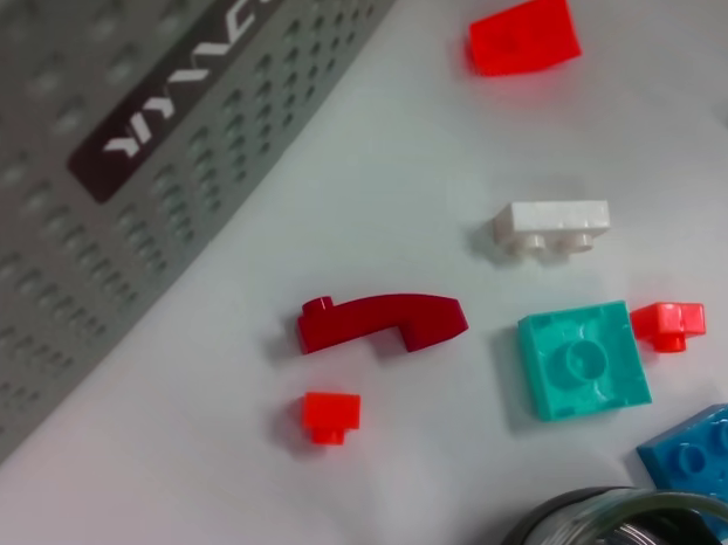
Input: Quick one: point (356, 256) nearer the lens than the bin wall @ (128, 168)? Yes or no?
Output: No
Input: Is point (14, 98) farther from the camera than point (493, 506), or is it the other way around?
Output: point (493, 506)
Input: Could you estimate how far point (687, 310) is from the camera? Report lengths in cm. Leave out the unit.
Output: 21.9
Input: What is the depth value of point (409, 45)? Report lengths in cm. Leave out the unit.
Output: 24.4
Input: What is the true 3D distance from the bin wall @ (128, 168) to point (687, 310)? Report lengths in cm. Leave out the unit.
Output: 17.1
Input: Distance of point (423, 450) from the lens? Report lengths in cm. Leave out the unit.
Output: 21.0
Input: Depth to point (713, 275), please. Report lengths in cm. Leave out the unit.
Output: 23.9
